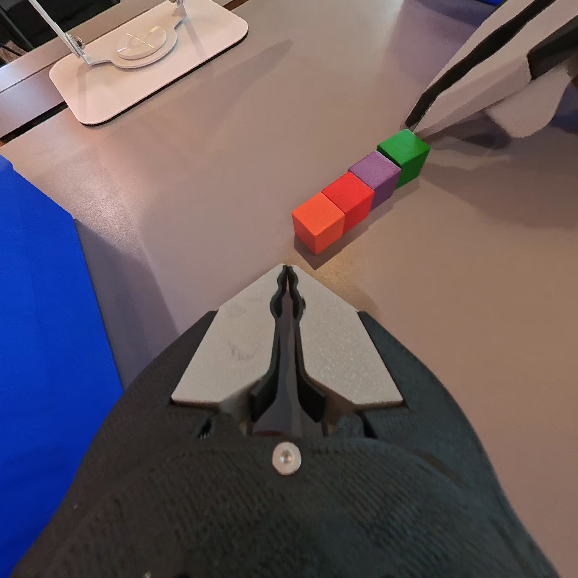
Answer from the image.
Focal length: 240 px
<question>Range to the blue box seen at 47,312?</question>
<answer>Depth: 13.1 centimetres.</answer>
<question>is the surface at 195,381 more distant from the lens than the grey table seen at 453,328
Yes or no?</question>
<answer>no</answer>
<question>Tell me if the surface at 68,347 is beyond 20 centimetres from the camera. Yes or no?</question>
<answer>no</answer>
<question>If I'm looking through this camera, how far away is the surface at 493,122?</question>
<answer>Depth: 19.5 centimetres.</answer>
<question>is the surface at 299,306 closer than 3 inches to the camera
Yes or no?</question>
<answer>no</answer>
